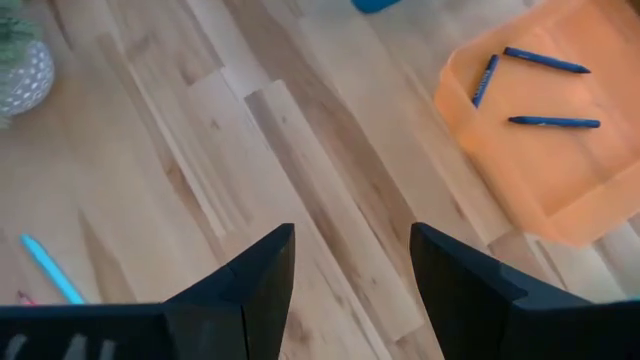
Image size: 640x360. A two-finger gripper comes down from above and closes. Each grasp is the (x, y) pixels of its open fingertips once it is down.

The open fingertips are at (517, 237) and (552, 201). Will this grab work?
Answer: Yes

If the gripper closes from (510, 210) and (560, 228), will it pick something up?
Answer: No

